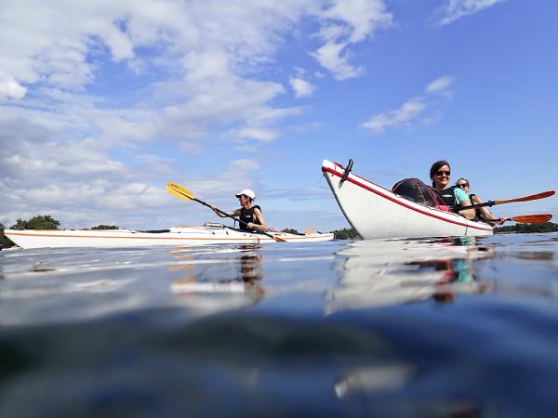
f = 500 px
How far do you reckon the paddle shaft near <509, 201> is from the person in background kayak near <448, 190>?
Roughly 0.61 m
